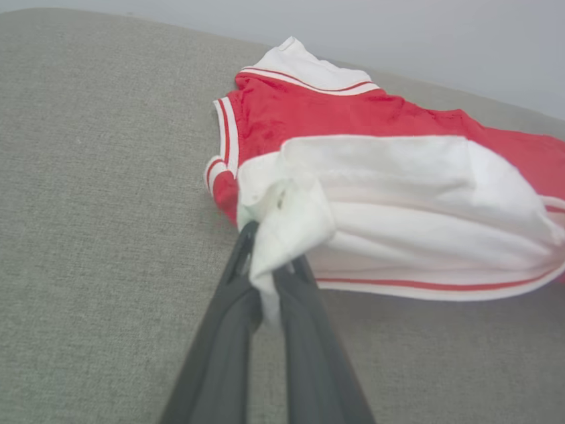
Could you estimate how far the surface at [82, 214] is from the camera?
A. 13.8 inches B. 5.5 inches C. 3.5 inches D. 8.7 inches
D
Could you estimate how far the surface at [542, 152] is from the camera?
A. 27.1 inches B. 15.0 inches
B
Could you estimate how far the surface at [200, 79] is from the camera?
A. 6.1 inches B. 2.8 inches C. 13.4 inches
C
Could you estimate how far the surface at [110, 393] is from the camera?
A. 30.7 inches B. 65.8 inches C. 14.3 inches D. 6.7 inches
D
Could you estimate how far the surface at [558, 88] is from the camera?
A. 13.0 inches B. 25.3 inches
B
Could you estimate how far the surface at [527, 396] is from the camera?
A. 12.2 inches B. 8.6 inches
B
